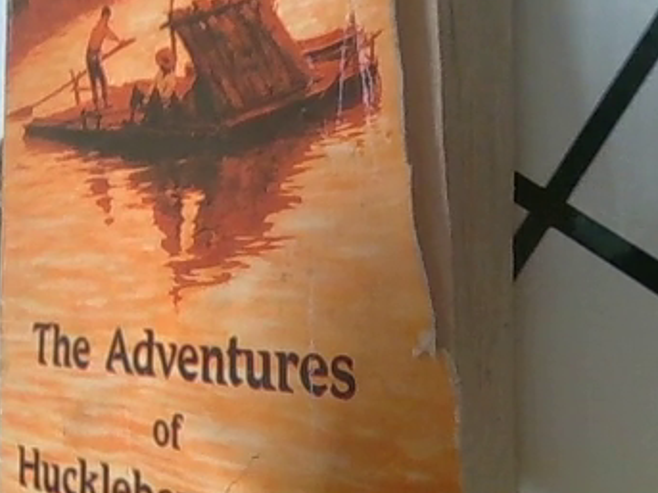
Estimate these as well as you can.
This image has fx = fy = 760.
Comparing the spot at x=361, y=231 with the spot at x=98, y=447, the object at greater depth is the spot at x=98, y=447.
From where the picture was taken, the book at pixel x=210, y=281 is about 11.9 centimeters away.
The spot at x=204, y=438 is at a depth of 11.8 centimeters.
